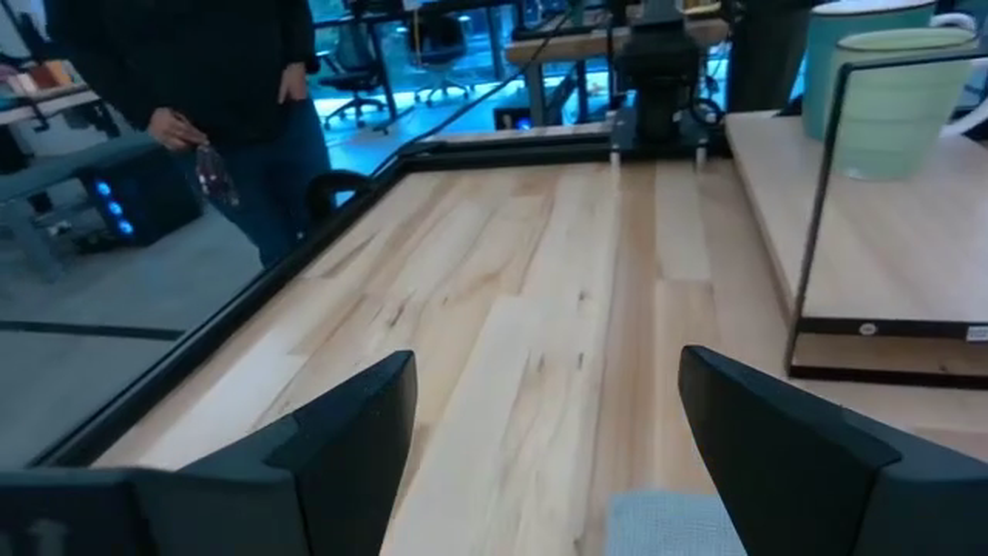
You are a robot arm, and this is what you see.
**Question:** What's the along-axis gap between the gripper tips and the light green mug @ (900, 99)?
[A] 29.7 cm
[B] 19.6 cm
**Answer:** [A] 29.7 cm

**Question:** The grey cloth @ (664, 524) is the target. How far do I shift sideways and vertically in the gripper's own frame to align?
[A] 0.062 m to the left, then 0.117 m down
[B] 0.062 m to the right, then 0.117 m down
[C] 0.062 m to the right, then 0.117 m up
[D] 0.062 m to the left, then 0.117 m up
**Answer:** [B] 0.062 m to the right, then 0.117 m down

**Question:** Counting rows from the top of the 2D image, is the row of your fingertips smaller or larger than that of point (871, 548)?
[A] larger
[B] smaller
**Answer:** [B] smaller

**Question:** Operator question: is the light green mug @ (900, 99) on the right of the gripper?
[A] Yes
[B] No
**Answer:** [A] Yes

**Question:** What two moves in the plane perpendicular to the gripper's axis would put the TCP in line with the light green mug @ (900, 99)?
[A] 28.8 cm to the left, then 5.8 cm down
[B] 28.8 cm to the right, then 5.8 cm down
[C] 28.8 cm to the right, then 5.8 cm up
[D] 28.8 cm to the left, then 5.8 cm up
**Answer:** [C] 28.8 cm to the right, then 5.8 cm up

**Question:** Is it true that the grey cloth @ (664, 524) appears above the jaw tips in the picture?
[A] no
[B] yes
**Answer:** [A] no

